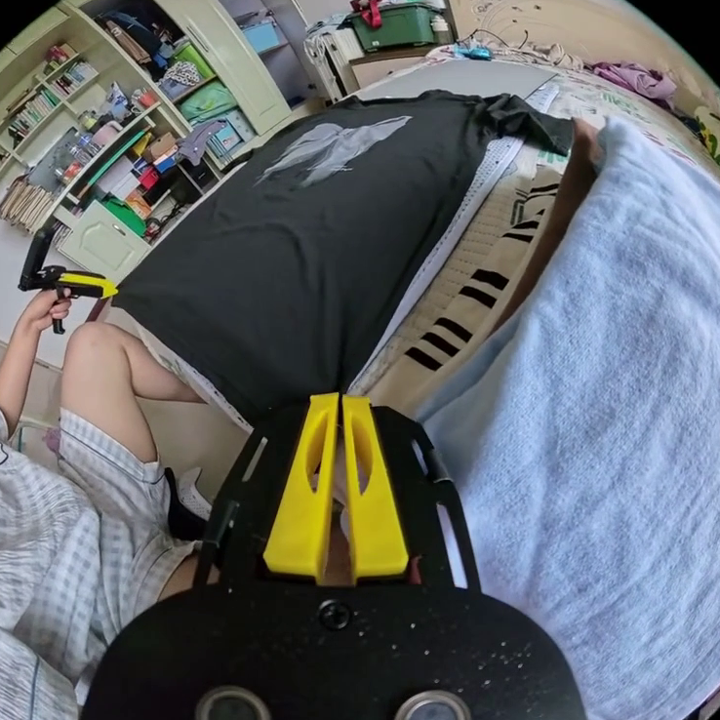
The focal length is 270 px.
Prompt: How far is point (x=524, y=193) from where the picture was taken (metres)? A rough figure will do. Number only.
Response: 0.35

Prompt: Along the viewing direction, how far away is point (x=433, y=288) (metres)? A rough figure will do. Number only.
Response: 0.33

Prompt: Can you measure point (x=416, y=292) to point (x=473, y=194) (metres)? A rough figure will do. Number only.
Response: 0.22

